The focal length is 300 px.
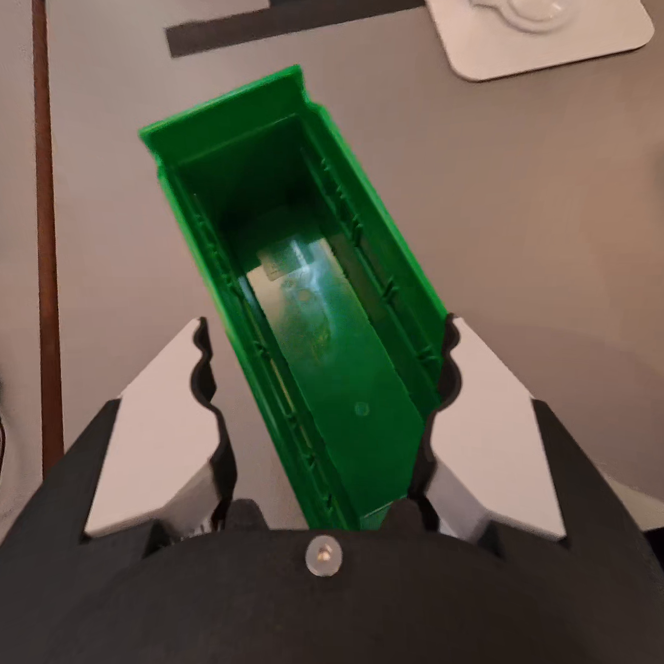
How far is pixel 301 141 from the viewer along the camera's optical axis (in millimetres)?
230

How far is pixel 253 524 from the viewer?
5.4 centimetres

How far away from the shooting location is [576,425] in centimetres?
26.2

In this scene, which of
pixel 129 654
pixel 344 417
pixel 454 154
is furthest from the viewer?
pixel 454 154

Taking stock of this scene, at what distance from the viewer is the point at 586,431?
0.856 feet

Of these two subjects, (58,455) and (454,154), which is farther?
(454,154)

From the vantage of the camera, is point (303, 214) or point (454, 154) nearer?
point (303, 214)

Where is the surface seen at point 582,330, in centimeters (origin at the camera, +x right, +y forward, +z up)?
(22.7, 28.2, 0.1)

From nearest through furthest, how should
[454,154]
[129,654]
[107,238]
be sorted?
[129,654] → [107,238] → [454,154]

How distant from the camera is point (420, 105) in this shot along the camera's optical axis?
0.343m

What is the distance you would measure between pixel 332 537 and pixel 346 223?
20.3 cm

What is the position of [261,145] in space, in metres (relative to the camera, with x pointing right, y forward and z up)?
(-0.051, 0.222, 0.132)

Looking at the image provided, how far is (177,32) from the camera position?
372 millimetres

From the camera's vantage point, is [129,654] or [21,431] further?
[21,431]

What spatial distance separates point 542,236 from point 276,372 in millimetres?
289

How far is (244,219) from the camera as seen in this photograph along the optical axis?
27.5 centimetres

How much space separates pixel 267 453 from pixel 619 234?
0.390 metres

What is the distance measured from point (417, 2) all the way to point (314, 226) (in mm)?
329

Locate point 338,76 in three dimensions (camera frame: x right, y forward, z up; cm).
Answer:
(0.6, 35.4, 28.5)

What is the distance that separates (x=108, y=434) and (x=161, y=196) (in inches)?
12.68

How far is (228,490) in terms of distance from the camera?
74mm

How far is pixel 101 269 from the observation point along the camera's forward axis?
0.984 ft

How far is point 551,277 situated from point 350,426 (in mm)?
237
